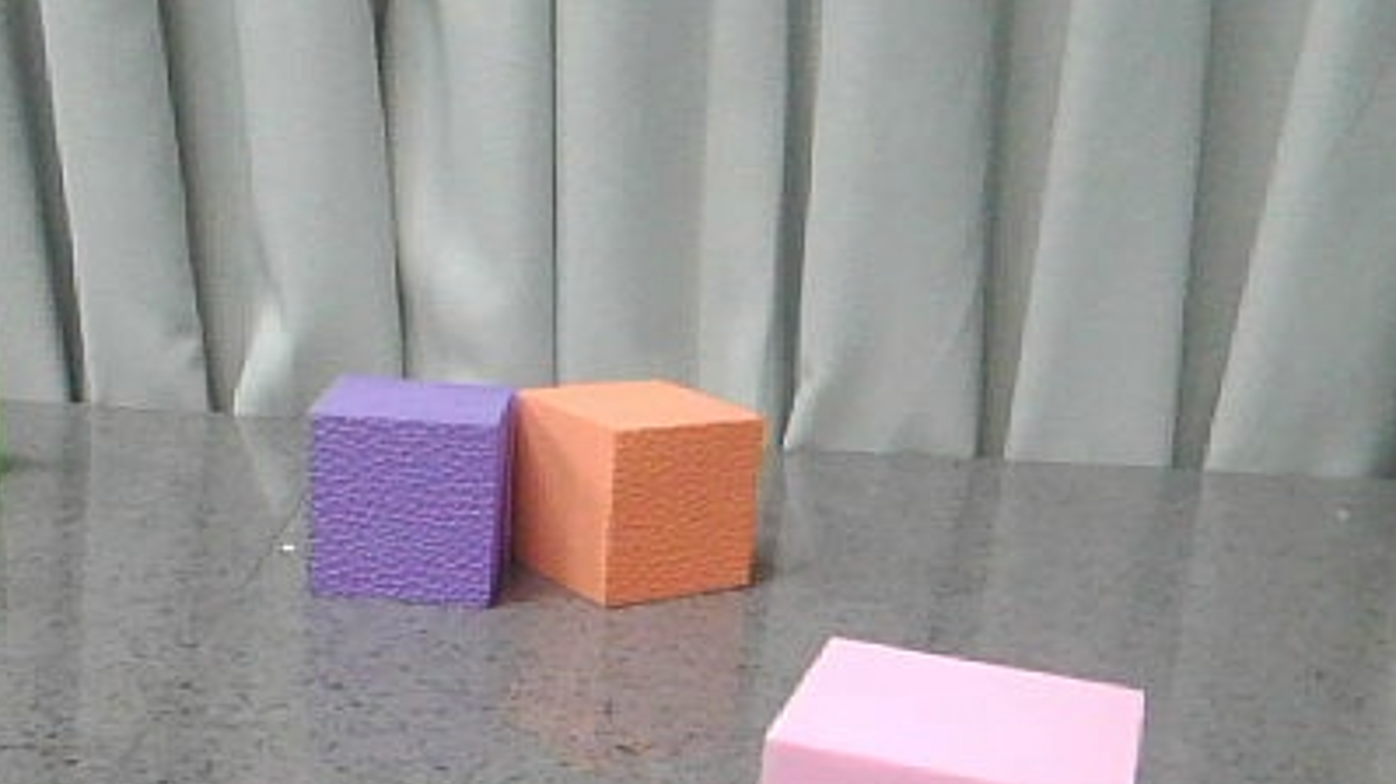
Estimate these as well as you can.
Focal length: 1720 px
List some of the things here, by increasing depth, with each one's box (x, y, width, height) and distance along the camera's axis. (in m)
purple cube: [311, 374, 203, 232]; 0.536 m
orange cube: [514, 382, 252, 224]; 0.542 m

